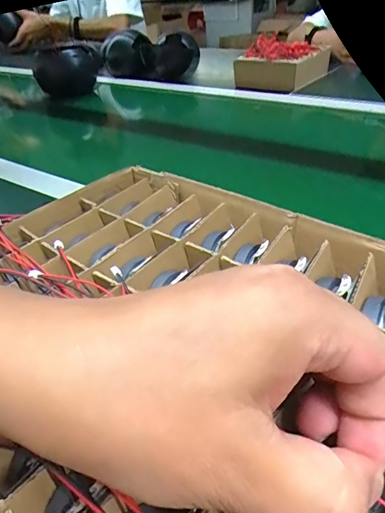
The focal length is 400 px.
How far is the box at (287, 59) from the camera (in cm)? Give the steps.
Edges: (233, 61), (328, 70)
Actual size ≈ 18.5 cm
Size in pixels = sqrt((328 - 233)^2 + (70 - 61)^2) = 95 px
Depth = focal length * actual size / size in pixels = 400 * 18.5 / 95 = 77.9 cm
